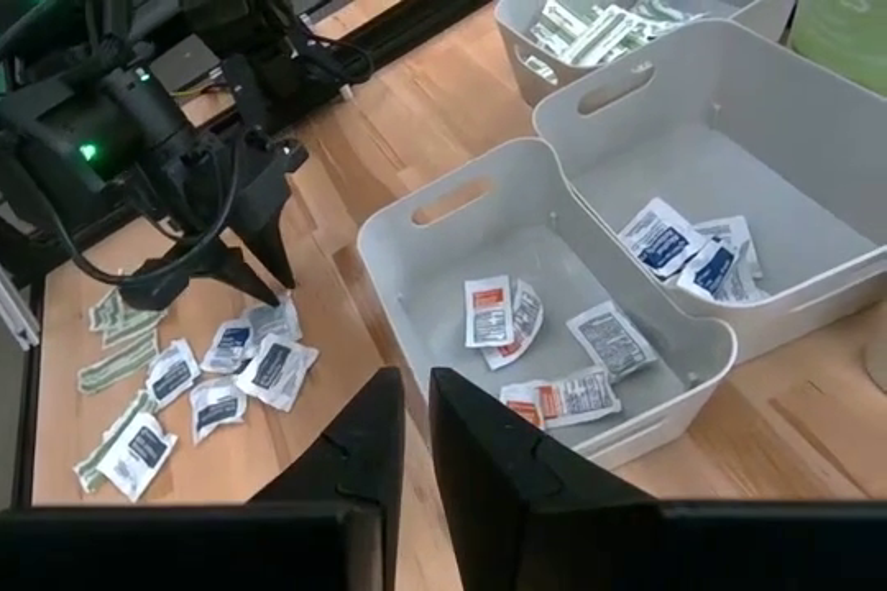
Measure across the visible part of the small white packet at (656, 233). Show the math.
Real span ≈ 4.5 cm
Endpoints: (637, 214), (685, 262)
Span in pixels = √((685 − 637)² + (262 − 214)²) = 68 px
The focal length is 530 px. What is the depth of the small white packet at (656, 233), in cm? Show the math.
Distance = focal length × real span ÷ span in pixels = 530 × 4.5 ÷ 68 = 35.1 cm
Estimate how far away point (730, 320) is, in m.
0.244
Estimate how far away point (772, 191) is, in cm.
34.3
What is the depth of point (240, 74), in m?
0.619
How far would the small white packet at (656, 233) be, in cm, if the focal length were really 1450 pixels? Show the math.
Distance = focal length × real span ÷ span in pixels = 1450 × 4.5 ÷ 68 = 96.0 cm
